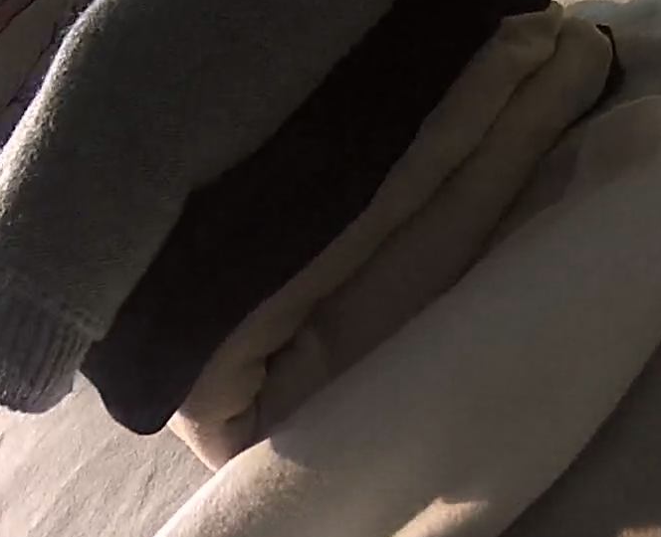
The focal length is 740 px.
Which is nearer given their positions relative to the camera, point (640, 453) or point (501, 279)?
point (640, 453)

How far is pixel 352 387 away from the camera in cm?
17.5

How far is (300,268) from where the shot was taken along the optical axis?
19.3 centimetres

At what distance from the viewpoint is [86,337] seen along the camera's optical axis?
159 millimetres

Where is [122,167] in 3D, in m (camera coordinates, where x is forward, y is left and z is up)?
(0.157, 0.044, 0.023)

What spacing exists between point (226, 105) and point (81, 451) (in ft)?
0.63

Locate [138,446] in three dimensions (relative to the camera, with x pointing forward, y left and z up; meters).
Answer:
(0.272, 0.073, -0.067)

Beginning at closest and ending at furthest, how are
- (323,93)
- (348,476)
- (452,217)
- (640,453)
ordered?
(640,453) < (348,476) < (323,93) < (452,217)

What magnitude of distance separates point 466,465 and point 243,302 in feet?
0.23

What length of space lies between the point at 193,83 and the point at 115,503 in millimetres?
163

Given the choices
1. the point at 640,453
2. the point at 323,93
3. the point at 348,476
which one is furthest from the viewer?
the point at 323,93

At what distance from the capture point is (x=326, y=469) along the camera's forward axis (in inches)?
6.39

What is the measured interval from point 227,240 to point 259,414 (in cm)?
5.0

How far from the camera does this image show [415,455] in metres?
0.15

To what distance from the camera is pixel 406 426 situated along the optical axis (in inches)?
6.19

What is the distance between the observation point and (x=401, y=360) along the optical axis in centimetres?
17.0

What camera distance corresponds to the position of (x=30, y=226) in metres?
0.15

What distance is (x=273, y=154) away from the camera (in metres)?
0.18

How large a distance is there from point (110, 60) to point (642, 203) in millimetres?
123

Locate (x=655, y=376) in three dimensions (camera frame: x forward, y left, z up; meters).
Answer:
(0.150, -0.071, -0.020)

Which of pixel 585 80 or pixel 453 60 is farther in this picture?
pixel 585 80

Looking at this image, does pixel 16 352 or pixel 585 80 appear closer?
pixel 16 352

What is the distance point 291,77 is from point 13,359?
9.2cm
